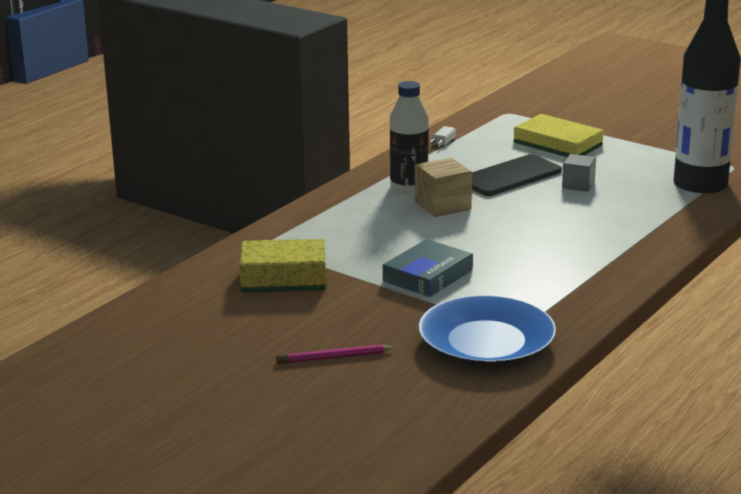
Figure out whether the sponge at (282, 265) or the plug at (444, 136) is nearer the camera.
sponge
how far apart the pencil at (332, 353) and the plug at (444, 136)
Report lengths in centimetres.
66
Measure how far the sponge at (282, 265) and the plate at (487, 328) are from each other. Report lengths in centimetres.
26
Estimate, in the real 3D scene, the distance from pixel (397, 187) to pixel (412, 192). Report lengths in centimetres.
2
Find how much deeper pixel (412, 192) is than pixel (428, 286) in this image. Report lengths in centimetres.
28
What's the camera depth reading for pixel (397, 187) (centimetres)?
207
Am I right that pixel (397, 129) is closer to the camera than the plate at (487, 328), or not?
Nope.
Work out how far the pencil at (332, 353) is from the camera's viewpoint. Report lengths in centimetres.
166
